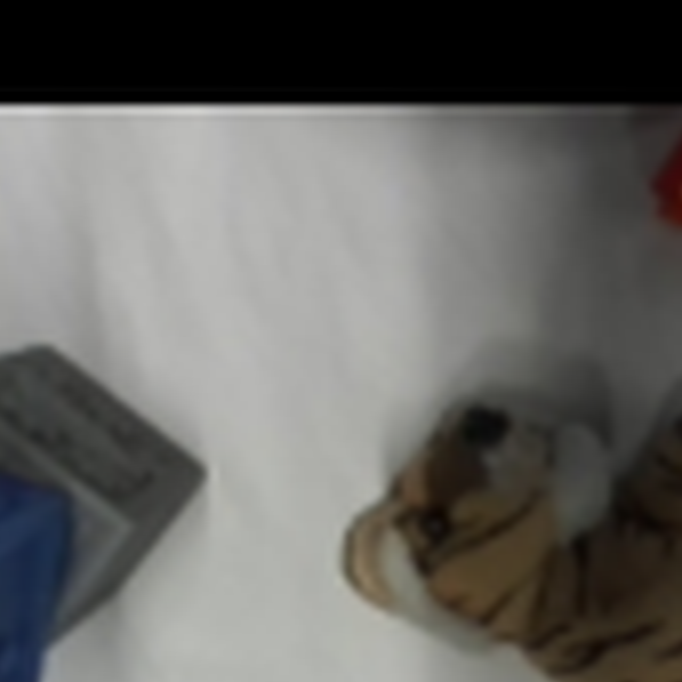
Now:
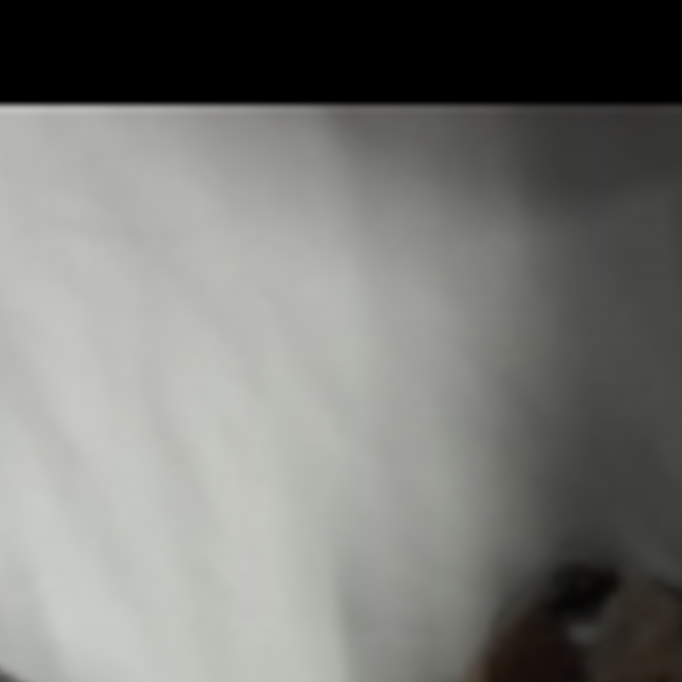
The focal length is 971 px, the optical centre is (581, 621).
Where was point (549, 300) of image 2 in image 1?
[495, 197]
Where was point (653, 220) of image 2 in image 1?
[566, 158]
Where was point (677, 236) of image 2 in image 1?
[580, 171]
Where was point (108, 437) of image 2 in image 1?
[196, 235]
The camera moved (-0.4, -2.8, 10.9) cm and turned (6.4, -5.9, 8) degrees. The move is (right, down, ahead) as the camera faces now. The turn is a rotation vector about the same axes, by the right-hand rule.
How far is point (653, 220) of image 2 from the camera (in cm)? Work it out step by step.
Same point in image 1: (566, 158)
Lens distortion: small
Corrected for the turn = (566, 158) rotated by (-6.4, 5.9, -8) degrees = (610, 284)
Parallax in y = 284 - 220 = 64 px
Pixels from centre = 284 - 621 = -337 px
Depth = (focal length · move down - pixels from centre · move ahead) / parallax = (971 · (-2.8) - (-337) · 10.9) / 64 = (-2718.8 - (-3673.3)) / 64 = 954.5 / 64 = 14.9 cm
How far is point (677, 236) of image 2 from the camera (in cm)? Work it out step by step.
Same point in image 1: (580, 171)
Lens distortion: small
Corrected for the turn = (580, 171) rotated by (-6.4, 5.9, -8) degrees = (625, 293)
Parallax in y = 293 - 236 = 57 px
Pixels from centre = 293 - 621 = -328 px
Depth = (focal length · move down - pixels from centre · move ahead) / parallax = (971 · (-2.8) - (-328) · 10.9) / 57 = (-2718.8 - (-3575.2)) / 57 = 856.4 / 57 = 15.0 cm
